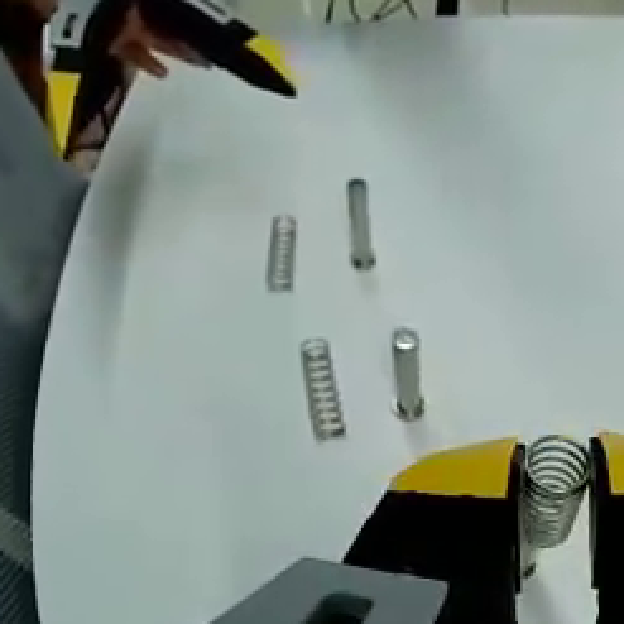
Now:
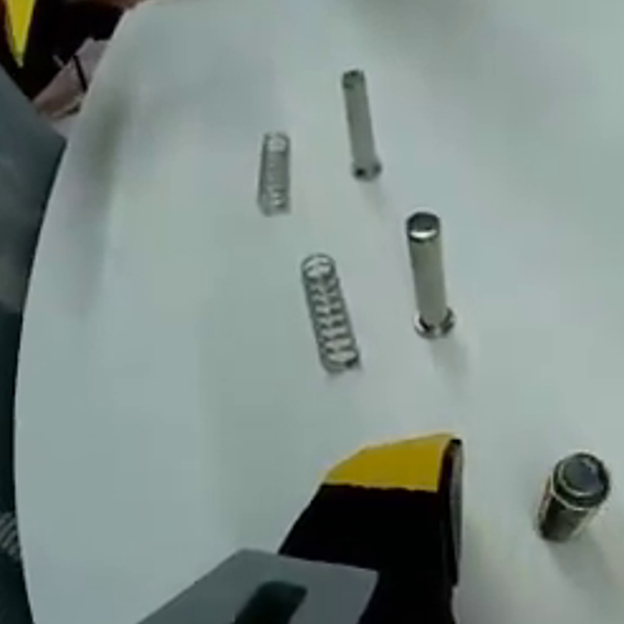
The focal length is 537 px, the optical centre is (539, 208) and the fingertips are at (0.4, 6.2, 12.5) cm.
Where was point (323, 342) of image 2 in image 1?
[316, 413]
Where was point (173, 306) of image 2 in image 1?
[185, 367]
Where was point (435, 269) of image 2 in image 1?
[413, 372]
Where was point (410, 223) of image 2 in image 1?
[395, 335]
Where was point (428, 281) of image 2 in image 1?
[406, 378]
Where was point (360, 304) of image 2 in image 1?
[347, 385]
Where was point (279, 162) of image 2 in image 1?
[286, 244]
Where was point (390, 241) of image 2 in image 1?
[378, 330]
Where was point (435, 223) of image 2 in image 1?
[415, 339]
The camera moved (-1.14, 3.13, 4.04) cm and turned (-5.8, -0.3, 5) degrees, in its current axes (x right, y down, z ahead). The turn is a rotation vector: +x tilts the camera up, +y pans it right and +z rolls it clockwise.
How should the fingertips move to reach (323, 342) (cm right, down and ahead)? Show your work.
In image 1: (316, 413)
Lens distortion: too large to triangulate
Estimated depth ≈ 20.1 cm
Right of the camera ≈ -8.8 cm
Down from the camera ≈ 5.5 cm
Offset = (right, down, depth) − fingertips = (-8.8, 5.5, 20.1) − (0.4, 6.2, 12.5) = (-9.2, -0.7, 7.6) cm
Would closing now pinch that exact spot? no
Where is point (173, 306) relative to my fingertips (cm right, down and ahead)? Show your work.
In image 1: (185, 367)
Lens distortion: too large to triangulate
Estimated depth ≈ 20.2 cm
Right of the camera ≈ -16.9 cm
Down from the camera ≈ 4.6 cm
Offset = (right, down, depth) − fingertips = (-16.9, 4.6, 20.2) − (0.4, 6.2, 12.5) = (-17.3, -1.6, 7.7) cm
Would closing now pinch that exact spot? no
